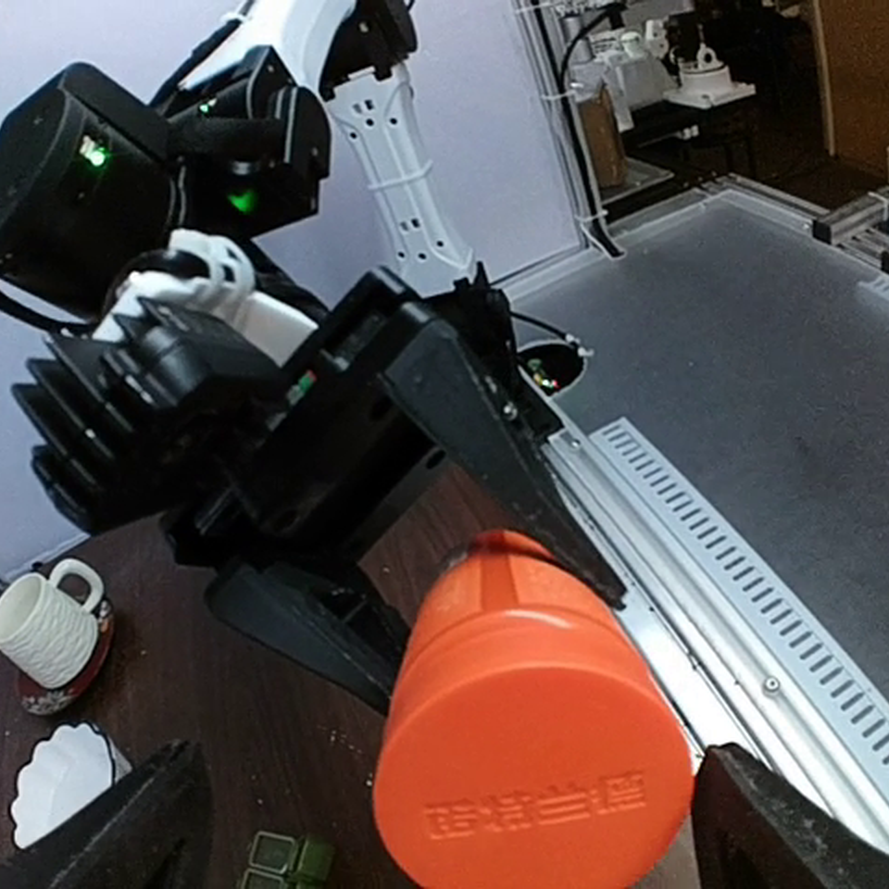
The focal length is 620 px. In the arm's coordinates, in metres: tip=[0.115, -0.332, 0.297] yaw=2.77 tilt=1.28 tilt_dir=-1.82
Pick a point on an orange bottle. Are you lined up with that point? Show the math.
Orange bottle: pixel (536, 758)
Where the gripper would land if it went straight down: (454, 786)
Offset right in the picture ≈ 0.016 m
Offset up in the picture ≈ 0.001 m
Picture right, in the arm's axes = (cos(yaw), sin(yaw)) = (cos(2.77), sin(2.77)) = (-0.932, 0.363)
Picture up, in the arm's axes = (-sin(yaw), cos(yaw)) = (-0.363, -0.932)
Move = offset right · picture right + offset up · picture up = 0.016 · (-0.932, 0.363) + 0.001 · (-0.363, -0.932) = (-0.015, 0.005) m
New position = tip + move = (0.115, -0.332) + (-0.015, 0.005) = (0.100, -0.327) m
Length of the move = √((-0.015)² + 0.005²) = 0.016 m
Lined up (within 0.02 m)? 0.016 < 0.02, so yes
